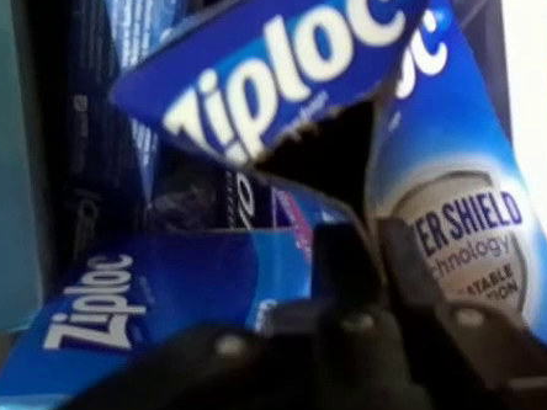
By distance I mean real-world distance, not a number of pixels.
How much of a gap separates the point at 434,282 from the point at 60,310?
138 mm

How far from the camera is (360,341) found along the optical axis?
0.404 feet

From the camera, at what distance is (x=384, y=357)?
4.67 inches

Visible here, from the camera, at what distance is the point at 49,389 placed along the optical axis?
0.696ft

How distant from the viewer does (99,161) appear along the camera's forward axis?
0.323 meters

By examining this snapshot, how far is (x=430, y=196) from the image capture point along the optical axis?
8.35 inches

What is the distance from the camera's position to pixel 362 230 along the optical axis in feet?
0.512

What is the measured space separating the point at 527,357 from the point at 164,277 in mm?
160

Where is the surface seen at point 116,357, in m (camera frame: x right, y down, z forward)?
(-0.040, 0.039, 0.226)

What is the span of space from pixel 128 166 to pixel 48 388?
0.120 metres

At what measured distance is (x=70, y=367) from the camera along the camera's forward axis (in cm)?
22.2

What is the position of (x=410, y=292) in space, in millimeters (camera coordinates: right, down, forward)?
(21, 14, 144)

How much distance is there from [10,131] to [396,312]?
0.151 meters

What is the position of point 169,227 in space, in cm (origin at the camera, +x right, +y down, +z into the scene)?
(-3.7, 0.8, 31.8)

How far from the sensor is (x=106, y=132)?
32.0 cm

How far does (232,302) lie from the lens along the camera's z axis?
24.7cm
